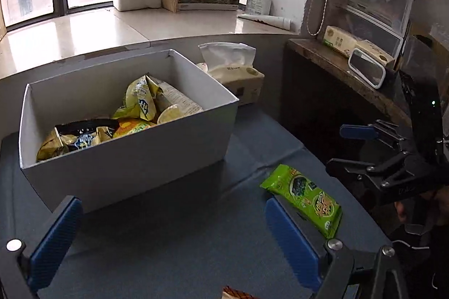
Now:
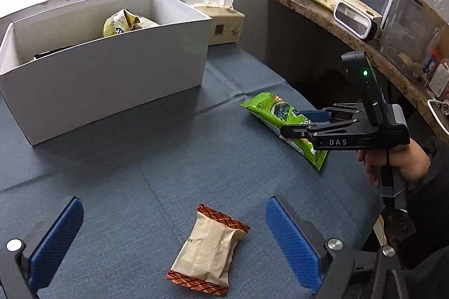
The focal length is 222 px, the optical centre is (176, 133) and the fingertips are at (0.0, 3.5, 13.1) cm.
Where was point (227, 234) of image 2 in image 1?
out of view
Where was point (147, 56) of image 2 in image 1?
[175, 144]
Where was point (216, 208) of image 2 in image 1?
[239, 288]
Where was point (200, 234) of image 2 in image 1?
out of view
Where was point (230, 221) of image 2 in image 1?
[251, 298]
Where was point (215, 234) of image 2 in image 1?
out of view
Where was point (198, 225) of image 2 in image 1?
out of view
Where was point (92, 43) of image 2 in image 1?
[123, 138]
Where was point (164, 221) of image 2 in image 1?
out of view
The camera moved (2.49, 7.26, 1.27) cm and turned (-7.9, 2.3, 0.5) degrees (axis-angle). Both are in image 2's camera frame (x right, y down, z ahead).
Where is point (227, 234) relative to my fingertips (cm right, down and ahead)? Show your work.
In image 1: out of view, so can't triangulate
Estimated depth ≈ 19.1 cm
Right of the camera ≈ 4.9 cm
Down from the camera ≈ 9.6 cm
Offset = (right, down, depth) - fingertips = (4.9, 9.6, 19.1) - (0.0, 3.5, 13.1) = (4.9, 6.1, 6.0) cm
Would closing now pinch that exact spot? no
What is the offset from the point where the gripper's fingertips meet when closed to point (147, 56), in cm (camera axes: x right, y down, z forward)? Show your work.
In image 1: (175, 144)
Lens distortion: too large to triangulate
Estimated depth ≈ 26.6 cm
Right of the camera ≈ -3.6 cm
Down from the camera ≈ -9.7 cm
Offset = (right, down, depth) - fingertips = (-3.6, -9.7, 26.6) - (0.0, 3.5, 13.1) = (-3.6, -13.2, 13.5) cm
Would closing now pinch that exact spot? no
